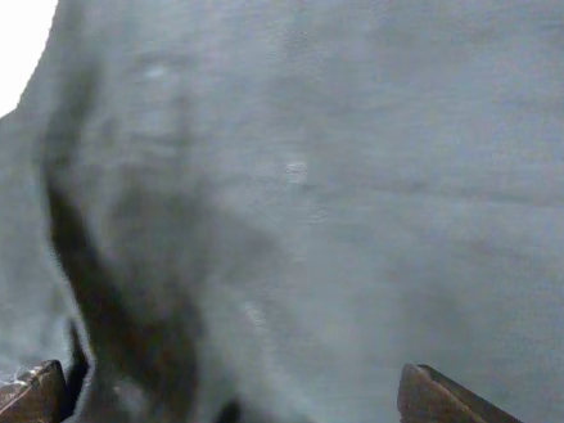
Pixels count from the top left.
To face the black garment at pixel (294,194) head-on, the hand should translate 0.021m to the right and 0.015m up.
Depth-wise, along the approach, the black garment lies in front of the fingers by 0.085m.
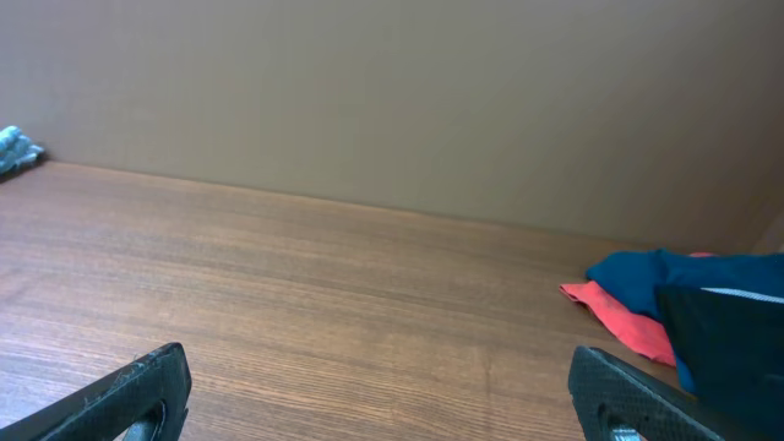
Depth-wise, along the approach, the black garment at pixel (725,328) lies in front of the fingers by 0.216m.
